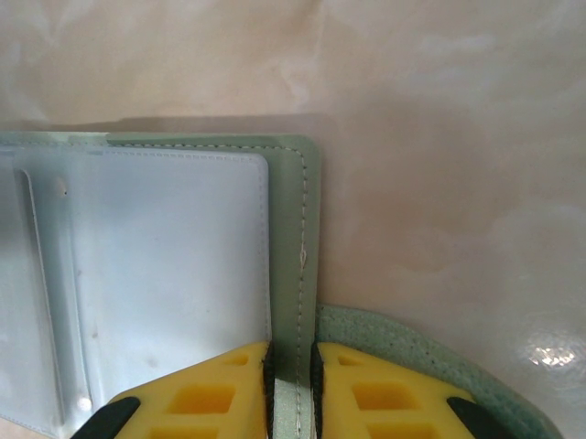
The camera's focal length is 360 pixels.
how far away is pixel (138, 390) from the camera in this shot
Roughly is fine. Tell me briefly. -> Roughly 3 in.
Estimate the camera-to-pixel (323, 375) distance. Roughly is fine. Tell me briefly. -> It's about 3 in away.
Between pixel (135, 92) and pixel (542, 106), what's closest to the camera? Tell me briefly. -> The closer one is pixel (542, 106).
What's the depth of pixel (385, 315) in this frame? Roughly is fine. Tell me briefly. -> Roughly 3 in.
